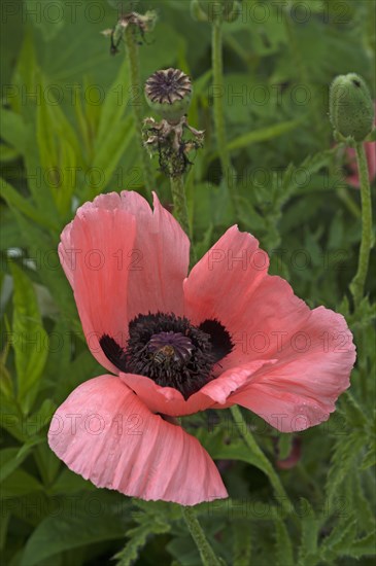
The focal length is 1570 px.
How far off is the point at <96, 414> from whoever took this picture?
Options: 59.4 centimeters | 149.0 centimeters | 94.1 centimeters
59.4 centimeters
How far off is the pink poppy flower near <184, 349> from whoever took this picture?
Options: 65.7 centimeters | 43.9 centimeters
65.7 centimeters
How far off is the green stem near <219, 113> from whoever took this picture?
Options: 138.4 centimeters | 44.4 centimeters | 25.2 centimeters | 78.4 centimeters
78.4 centimeters
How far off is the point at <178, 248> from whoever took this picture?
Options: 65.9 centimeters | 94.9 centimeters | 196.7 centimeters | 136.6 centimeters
65.9 centimeters
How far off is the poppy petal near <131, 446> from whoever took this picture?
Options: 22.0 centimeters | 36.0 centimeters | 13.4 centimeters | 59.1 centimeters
59.1 centimeters
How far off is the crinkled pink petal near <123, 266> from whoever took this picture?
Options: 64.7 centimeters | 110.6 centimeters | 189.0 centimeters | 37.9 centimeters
64.7 centimeters
